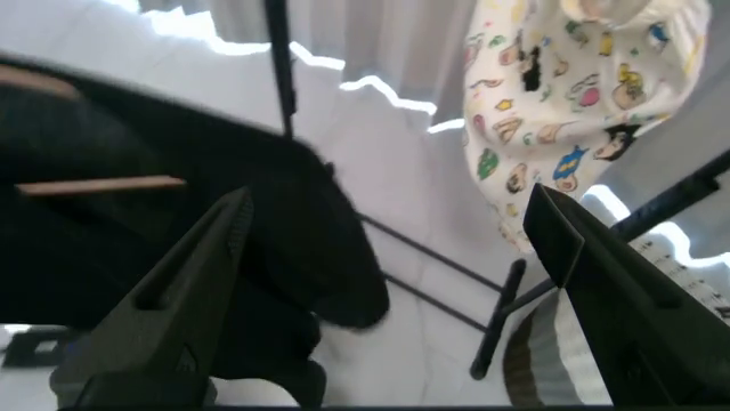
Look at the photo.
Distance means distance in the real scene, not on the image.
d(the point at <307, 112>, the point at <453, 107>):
55 cm.
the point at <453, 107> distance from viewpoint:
134 cm.
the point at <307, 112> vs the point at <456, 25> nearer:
The point at <456, 25>.
